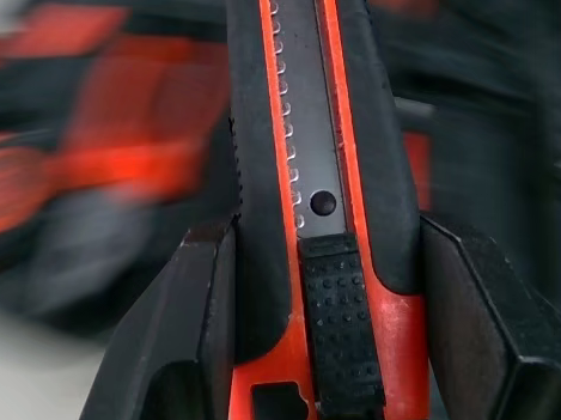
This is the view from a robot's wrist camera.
Operator: Is the orange-and-black utility knife located at <315, 132> further back in the scene than the point at <126, 213>? Return JSON.
Robot: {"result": false}
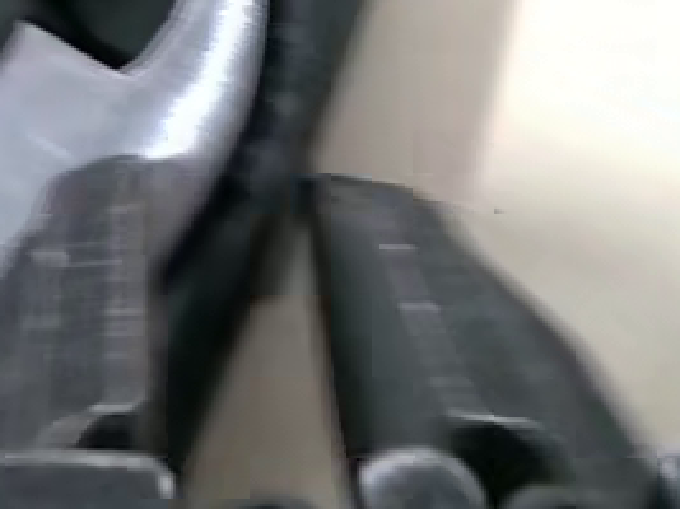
Operator: Is the point at <383, 293> further back in the scene than the hammer located at <118, 110>? Return JSON.
Robot: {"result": false}
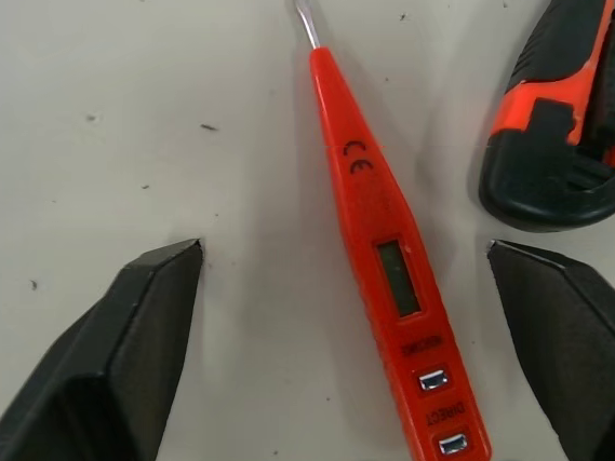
Operator: Is the slim orange tester screwdriver located at <383, 242> further back in the scene than the point at <106, 341>? Return JSON.
Robot: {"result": true}
